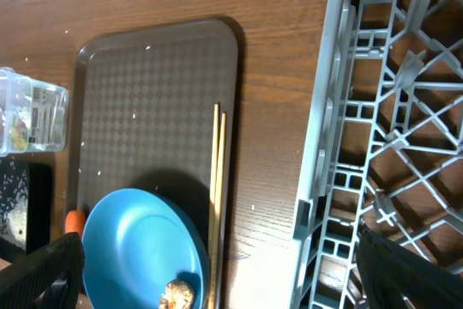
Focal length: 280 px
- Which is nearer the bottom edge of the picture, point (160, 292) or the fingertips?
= point (160, 292)
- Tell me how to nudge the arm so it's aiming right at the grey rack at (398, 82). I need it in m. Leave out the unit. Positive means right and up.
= [+0.141, +0.030]
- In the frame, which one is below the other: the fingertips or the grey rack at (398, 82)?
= the fingertips
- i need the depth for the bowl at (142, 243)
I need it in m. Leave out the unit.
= 0.395
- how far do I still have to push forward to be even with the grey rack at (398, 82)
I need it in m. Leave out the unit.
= 0.157
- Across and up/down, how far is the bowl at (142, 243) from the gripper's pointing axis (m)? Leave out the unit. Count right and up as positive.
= [-0.116, -0.210]
